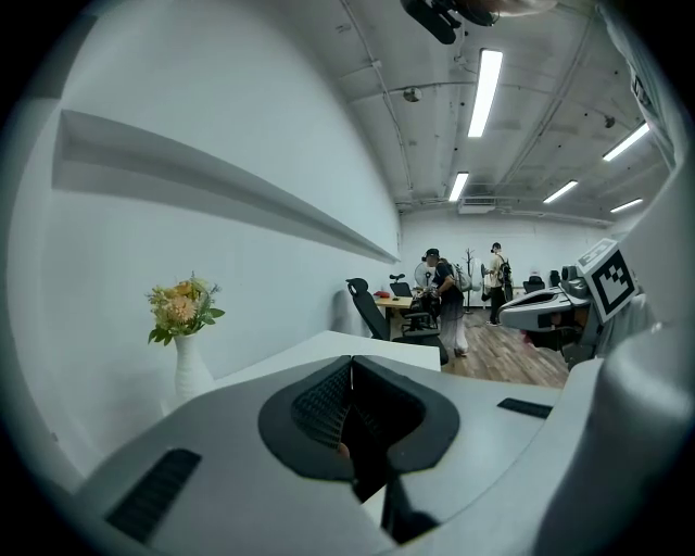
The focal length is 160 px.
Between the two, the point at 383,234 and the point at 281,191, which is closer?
the point at 281,191

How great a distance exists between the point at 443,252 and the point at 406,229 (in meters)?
1.324

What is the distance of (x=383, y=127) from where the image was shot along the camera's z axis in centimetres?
182.5

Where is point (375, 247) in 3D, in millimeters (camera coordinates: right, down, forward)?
(373, -415, 2304)

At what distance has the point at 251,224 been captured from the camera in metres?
0.686

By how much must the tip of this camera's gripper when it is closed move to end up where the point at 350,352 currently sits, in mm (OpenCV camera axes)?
(-3, 265, 534)

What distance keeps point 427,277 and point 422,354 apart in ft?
13.717

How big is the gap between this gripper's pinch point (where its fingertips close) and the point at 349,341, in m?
0.702

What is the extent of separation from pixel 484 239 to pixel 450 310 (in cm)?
361.4

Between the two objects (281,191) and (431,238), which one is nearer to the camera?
(281,191)

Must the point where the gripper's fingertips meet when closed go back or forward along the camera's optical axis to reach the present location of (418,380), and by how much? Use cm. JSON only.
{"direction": "back", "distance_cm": 4.6}

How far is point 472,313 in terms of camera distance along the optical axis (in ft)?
12.068

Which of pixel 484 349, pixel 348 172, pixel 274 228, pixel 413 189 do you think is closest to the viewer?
pixel 274 228

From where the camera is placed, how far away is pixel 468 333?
2430mm

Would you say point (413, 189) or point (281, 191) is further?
point (413, 189)

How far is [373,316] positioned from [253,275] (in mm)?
965

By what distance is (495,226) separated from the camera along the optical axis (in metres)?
3.784

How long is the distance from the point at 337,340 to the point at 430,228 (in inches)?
192.82

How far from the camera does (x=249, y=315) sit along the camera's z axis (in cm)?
68.4

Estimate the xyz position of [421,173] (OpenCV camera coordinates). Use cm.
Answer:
(162.1, -229.6, 312.6)

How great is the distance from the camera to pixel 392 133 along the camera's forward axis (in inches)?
75.63

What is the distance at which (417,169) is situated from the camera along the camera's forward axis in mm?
3020

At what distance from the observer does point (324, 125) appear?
94.4 cm

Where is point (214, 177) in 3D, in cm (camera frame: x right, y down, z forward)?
(-53.2, -39.0, 48.0)

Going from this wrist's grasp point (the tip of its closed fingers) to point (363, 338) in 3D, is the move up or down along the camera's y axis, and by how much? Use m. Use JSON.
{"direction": "down", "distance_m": 0.263}

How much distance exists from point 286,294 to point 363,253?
4.527 ft

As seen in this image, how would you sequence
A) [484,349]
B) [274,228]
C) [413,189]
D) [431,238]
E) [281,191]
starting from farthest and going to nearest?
[431,238] > [413,189] > [484,349] > [274,228] > [281,191]
